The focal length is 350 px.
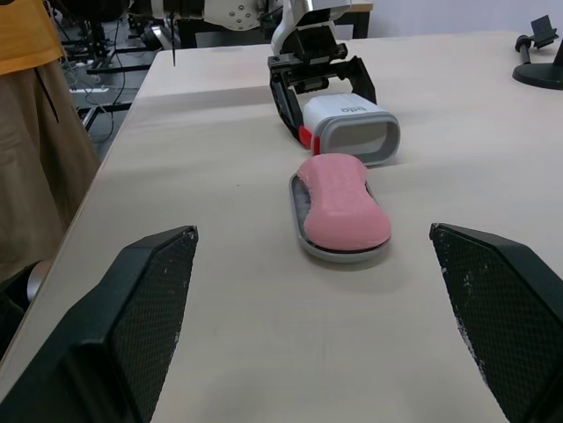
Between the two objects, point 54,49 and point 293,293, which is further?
point 54,49

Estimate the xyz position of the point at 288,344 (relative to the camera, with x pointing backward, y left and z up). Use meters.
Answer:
(-0.156, -0.002, -0.059)

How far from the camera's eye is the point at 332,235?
18.9 centimetres

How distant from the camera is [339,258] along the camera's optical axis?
0.629 feet

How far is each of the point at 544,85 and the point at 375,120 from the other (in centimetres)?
31.6

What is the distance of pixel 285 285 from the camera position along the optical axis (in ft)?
0.618

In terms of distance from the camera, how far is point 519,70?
0.466m

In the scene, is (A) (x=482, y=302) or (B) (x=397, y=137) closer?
(A) (x=482, y=302)

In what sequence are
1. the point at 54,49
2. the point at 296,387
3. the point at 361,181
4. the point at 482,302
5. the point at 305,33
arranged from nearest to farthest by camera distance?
the point at 482,302, the point at 296,387, the point at 361,181, the point at 305,33, the point at 54,49

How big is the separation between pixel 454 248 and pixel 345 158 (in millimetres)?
158

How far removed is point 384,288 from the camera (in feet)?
0.607

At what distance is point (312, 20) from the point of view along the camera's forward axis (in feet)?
1.038

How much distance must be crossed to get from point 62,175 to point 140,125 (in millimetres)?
558

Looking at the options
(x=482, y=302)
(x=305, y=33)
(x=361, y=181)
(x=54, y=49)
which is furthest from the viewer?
(x=54, y=49)

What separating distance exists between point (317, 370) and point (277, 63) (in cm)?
28.7

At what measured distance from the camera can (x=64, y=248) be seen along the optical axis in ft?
0.728

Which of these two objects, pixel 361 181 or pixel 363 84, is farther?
pixel 363 84

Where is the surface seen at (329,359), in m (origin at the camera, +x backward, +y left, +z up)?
(-0.150, -0.020, -0.064)

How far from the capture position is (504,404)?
0.229 feet

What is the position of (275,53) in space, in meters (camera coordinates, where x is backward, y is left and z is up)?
(-0.362, 0.009, 0.168)

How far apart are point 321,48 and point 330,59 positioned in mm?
15

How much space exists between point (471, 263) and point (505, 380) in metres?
0.025

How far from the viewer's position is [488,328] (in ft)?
0.247
